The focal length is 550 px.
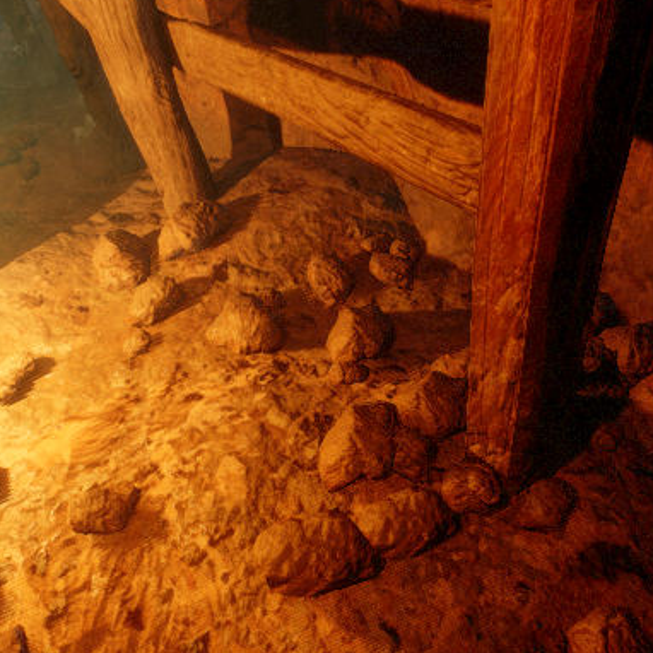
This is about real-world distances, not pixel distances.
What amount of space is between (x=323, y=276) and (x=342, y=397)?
0.83m

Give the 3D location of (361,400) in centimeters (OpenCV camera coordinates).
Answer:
(14, 31, 217)

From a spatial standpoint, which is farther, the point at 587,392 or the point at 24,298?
the point at 24,298

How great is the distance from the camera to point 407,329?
2.59 m

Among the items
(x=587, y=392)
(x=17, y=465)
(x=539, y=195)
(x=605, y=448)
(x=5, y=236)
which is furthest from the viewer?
(x=5, y=236)

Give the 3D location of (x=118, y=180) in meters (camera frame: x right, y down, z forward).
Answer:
(-1.56, -1.07, 4.31)

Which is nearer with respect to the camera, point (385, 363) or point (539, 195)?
point (539, 195)

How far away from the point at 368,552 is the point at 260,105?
76.3 inches

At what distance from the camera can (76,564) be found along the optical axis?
5.95 feet

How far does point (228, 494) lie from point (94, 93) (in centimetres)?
323

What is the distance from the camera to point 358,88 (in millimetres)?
1886

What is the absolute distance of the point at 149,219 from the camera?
3.72m

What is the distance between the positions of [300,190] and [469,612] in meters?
2.53

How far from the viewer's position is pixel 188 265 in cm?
311

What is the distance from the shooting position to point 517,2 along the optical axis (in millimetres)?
932

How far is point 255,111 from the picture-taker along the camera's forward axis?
3758 millimetres

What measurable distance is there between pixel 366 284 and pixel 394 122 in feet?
3.91

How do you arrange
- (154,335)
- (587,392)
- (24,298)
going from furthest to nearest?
(24,298) > (154,335) > (587,392)

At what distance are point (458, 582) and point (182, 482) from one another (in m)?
1.02

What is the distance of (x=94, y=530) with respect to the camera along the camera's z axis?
5.99 ft

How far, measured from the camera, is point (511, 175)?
1.11 m

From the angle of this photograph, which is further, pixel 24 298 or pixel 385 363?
pixel 24 298

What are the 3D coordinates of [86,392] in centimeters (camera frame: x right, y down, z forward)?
(-114, 33, 262)
